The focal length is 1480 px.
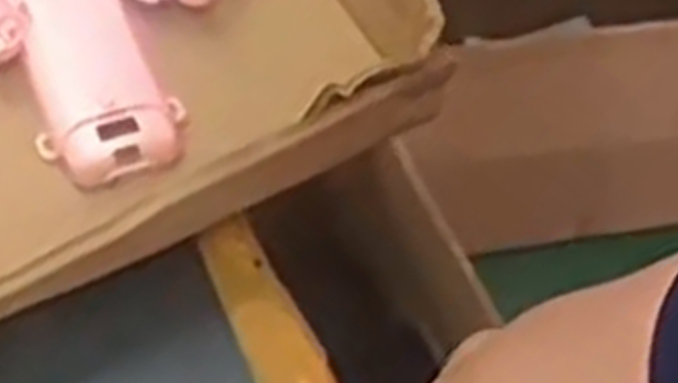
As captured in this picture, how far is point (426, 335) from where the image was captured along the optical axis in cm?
107.4

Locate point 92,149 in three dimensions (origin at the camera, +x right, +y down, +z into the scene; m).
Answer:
(-0.086, -0.015, 0.521)

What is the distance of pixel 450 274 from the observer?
3.502 ft

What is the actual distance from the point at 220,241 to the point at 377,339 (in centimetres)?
56.3

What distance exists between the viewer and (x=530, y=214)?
1.412 metres

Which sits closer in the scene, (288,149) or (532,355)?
(532,355)

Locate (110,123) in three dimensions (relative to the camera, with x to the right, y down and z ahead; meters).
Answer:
(-0.080, -0.024, 0.524)

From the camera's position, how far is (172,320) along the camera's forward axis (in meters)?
0.508

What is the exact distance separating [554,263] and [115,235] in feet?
3.216

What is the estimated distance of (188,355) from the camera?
1.638ft

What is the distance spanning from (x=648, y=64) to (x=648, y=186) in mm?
160

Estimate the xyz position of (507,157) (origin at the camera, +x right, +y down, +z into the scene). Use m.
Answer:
(0.157, -0.031, 1.365)

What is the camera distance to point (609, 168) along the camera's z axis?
135.3 cm

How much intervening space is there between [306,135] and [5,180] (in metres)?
0.111

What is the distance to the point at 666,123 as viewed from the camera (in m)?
1.297

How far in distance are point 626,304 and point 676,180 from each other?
982 millimetres

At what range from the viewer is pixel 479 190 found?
1.395m

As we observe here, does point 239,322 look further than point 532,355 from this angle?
Yes

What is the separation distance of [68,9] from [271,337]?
0.497 feet

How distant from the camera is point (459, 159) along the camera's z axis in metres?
1.376
